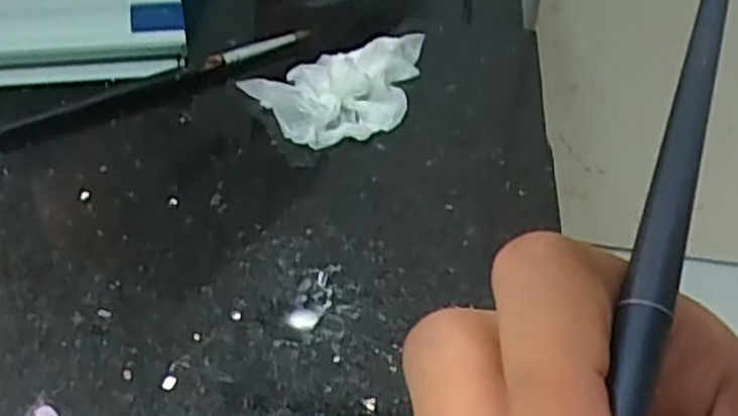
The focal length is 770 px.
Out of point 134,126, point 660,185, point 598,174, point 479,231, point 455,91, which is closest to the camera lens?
point 660,185

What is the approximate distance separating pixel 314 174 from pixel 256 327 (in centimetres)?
7.7

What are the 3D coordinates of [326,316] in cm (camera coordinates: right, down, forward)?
(-1.3, 3.2, 23.0)

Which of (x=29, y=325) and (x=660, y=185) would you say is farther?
(x=29, y=325)

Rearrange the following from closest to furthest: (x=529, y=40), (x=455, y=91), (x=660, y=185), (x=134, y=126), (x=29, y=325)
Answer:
(x=660, y=185), (x=29, y=325), (x=134, y=126), (x=455, y=91), (x=529, y=40)

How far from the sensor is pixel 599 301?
117mm

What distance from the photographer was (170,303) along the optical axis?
230 millimetres

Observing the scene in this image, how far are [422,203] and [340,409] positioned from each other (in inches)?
3.63

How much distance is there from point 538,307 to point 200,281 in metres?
0.15

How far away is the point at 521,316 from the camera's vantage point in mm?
115

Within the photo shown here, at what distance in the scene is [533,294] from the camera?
0.12m

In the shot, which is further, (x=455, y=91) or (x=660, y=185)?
(x=455, y=91)

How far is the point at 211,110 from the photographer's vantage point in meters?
0.31

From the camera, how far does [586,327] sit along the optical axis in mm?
113

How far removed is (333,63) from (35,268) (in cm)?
14.3

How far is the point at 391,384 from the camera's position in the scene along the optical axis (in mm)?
213

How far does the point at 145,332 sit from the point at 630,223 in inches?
54.89

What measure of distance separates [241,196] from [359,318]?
69 millimetres

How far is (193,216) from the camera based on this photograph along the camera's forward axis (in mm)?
261

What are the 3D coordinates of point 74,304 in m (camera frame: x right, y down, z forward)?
(-0.087, 0.028, 0.228)

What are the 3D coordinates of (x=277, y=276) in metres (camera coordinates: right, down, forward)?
(-0.029, 0.021, 0.242)

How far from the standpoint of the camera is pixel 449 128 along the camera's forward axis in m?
0.31
